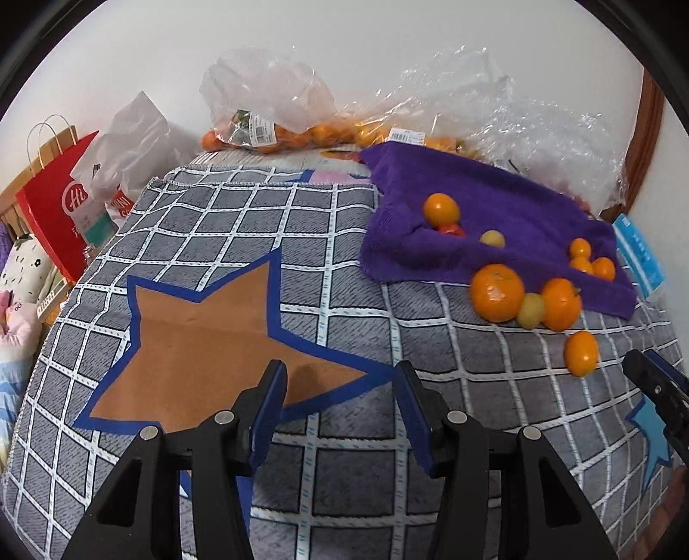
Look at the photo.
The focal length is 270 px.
the spot at pixel (379,185) z-depth	10 inches
range to the spot at pixel (494,306)	6 inches
closer: the spot at pixel (366,356) or the spot at pixel (283,486)	the spot at pixel (283,486)
the spot at pixel (140,310) distance from viewpoint	6 inches
the spot at pixel (423,135) depth estimate	13 inches
